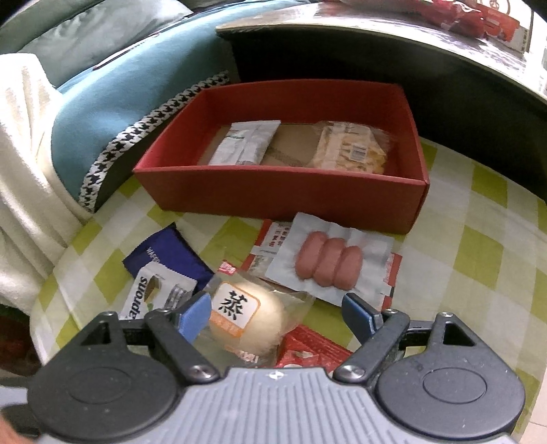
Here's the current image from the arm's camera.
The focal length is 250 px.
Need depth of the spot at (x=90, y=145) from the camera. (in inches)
Maybe 9.4 in.
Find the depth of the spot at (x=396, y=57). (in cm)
The camera is 21.8 cm from the spot at (x=396, y=57).
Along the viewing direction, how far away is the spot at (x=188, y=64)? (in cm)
The depth is 31.2 cm.
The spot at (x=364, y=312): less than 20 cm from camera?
yes
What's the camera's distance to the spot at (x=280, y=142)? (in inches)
12.3 in or so.
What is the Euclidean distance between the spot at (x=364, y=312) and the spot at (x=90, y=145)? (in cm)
I'd say 33.3 cm.
